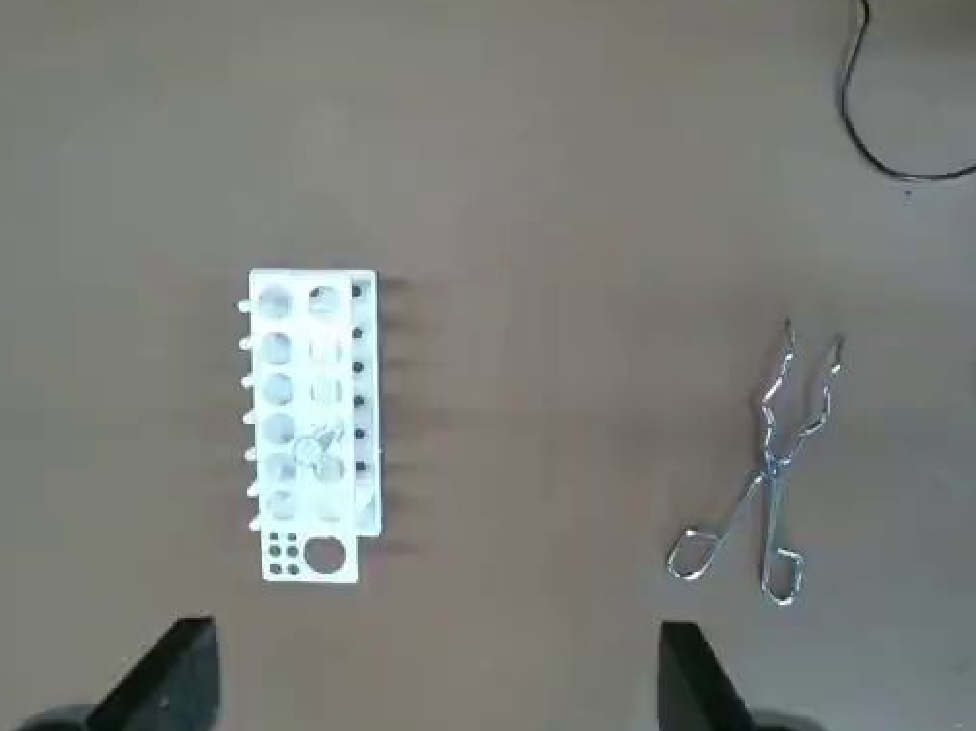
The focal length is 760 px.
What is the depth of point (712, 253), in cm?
58.2
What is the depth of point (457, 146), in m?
0.576
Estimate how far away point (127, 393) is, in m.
0.630
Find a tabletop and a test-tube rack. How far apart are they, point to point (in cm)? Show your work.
Tabletop: pixel (51, 105), depth ≈ 58.7 cm
Test-tube rack: pixel (315, 424), depth ≈ 52.8 cm
Difference across the image ≈ 33.2 cm
Depth difference = 58.7 − 52.8 = 5.9 cm
Distance = √(difference across the image² + depth difference²) = √(33.2² + 5.9²) = 33.7 cm
